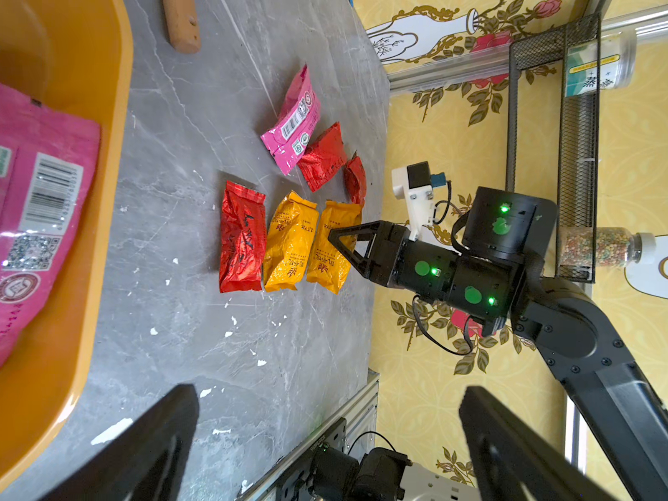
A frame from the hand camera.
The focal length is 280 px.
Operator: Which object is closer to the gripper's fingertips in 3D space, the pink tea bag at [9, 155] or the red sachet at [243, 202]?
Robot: The pink tea bag.
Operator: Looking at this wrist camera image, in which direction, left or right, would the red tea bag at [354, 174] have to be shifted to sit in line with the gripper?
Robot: Left.
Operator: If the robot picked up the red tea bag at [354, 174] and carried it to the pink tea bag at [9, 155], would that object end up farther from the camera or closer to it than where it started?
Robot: Closer.
